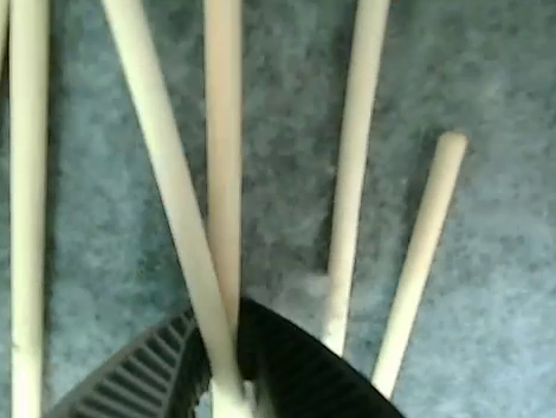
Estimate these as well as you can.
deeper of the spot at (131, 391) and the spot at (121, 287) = The spot at (121, 287)
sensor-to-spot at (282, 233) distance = 5.5 inches
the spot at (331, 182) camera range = 5.4 inches
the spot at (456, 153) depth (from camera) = 5.2 inches
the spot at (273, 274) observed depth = 5.6 inches
